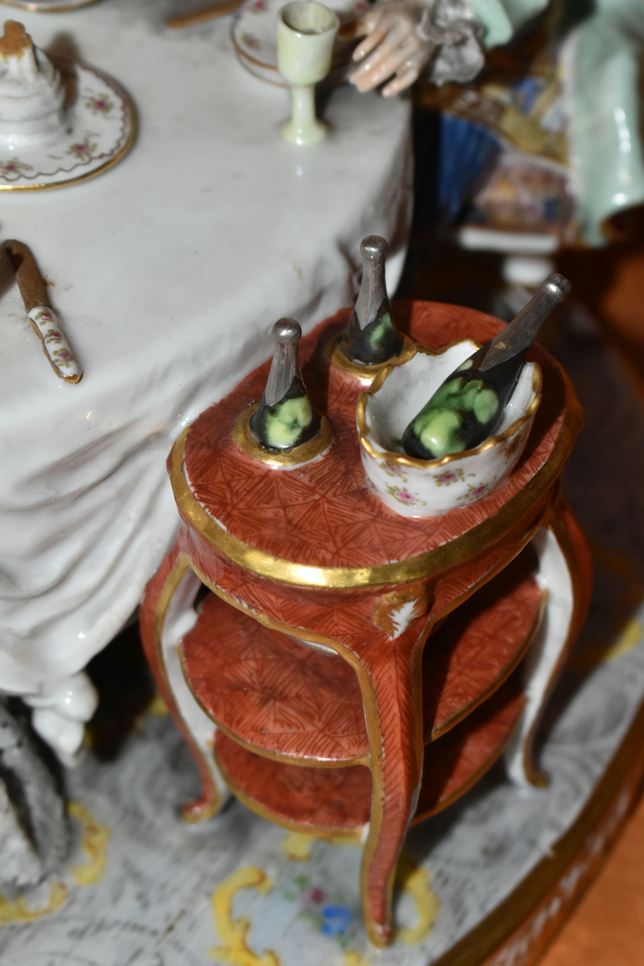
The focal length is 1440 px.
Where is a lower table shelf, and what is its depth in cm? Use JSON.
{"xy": [328, 690], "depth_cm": 24.4}
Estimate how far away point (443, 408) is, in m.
0.208
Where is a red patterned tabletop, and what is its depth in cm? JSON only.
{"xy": [339, 479], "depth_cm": 21.5}
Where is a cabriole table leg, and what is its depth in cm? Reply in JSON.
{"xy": [390, 774], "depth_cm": 22.3}
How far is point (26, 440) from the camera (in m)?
0.209
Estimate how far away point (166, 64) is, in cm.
27.2
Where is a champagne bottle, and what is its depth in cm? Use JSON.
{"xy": [480, 383], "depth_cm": 20.8}
